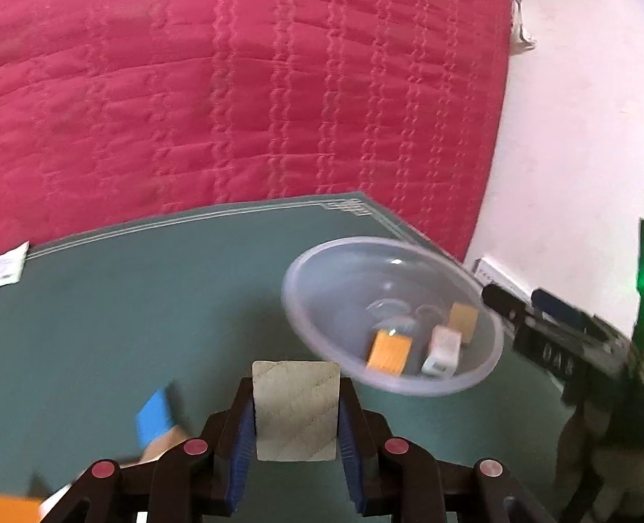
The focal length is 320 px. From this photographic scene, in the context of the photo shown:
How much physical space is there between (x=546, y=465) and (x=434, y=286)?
0.796 ft

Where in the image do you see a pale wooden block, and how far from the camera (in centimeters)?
[296,410], 9.8 centimeters

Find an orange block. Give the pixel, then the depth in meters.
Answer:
[388,351], 0.244 meters

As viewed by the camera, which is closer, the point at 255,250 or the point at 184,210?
the point at 255,250

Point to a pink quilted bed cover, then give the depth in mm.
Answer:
(195,72), 399 mm

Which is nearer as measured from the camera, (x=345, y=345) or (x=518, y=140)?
(x=345, y=345)

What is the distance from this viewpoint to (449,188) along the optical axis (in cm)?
77.8

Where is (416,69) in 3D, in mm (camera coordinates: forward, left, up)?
(561, -204, 413)

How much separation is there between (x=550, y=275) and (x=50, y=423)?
1066 mm

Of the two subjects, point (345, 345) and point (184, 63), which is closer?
point (345, 345)

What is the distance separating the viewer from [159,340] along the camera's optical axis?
0.256 meters

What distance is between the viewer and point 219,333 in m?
0.275

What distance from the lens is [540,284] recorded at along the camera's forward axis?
0.780 m

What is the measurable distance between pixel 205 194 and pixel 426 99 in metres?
0.505

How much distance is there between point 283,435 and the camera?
9.7 centimetres

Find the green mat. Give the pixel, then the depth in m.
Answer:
(92, 344), 0.236 m

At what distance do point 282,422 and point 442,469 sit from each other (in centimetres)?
5.7

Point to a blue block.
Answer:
[154,418]

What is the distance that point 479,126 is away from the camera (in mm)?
720

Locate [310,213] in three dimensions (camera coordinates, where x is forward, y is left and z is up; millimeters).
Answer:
(521, 18, 79)

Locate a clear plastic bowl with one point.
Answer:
(328,262)

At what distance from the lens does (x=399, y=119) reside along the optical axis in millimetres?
612

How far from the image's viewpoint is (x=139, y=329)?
262mm
